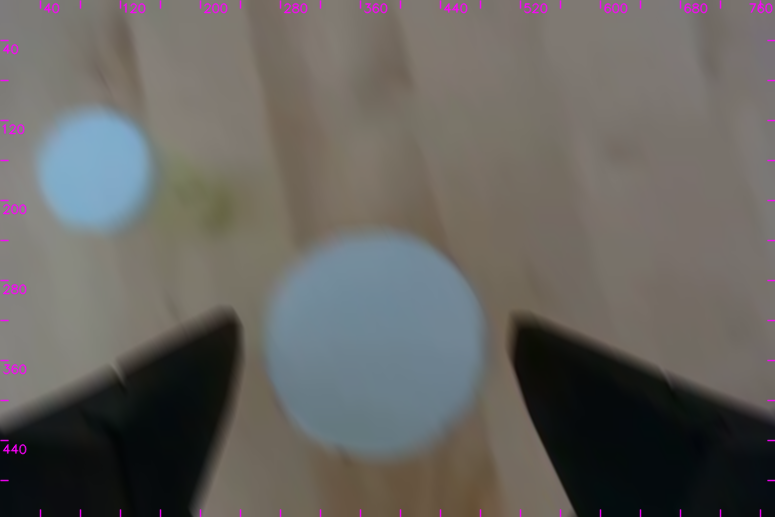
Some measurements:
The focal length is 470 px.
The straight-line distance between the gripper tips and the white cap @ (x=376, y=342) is 0.01 meters.
